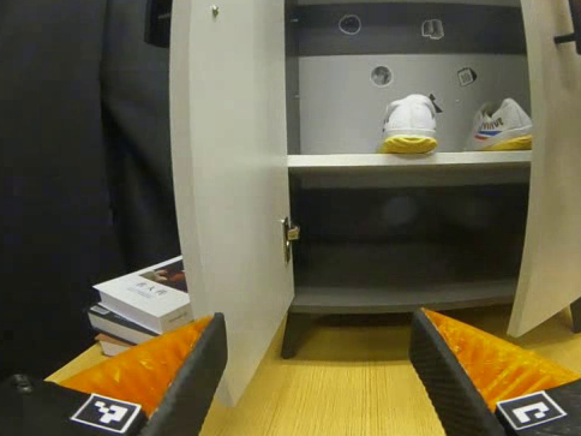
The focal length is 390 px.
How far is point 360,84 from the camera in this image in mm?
663

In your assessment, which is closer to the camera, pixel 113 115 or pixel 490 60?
pixel 490 60

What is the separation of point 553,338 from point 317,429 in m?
0.381

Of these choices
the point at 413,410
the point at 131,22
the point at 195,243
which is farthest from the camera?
the point at 131,22

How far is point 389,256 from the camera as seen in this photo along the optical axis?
0.671 m

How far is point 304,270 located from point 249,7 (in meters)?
0.460

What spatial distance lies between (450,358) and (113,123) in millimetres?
985

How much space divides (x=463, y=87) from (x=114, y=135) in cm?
83.5

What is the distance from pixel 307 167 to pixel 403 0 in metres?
0.449

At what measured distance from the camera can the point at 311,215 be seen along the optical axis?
2.679 feet

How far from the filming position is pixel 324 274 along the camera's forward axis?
2.011 feet

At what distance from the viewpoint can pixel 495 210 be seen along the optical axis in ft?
2.444

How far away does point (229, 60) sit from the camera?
260 mm

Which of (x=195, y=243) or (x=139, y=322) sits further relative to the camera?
(x=139, y=322)

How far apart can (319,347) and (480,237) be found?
411 mm

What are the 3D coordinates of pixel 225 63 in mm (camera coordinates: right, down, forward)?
(-49, -124, 252)

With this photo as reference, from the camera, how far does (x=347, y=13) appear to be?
0.612 m

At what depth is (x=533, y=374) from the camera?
89mm

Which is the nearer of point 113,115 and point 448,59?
point 448,59

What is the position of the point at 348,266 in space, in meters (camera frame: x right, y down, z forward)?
(0.096, 0.094, 0.639)

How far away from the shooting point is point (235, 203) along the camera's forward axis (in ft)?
0.973

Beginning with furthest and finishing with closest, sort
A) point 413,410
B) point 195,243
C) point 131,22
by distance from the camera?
1. point 131,22
2. point 413,410
3. point 195,243

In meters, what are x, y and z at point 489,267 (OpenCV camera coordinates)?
(0.323, 0.105, 0.575)
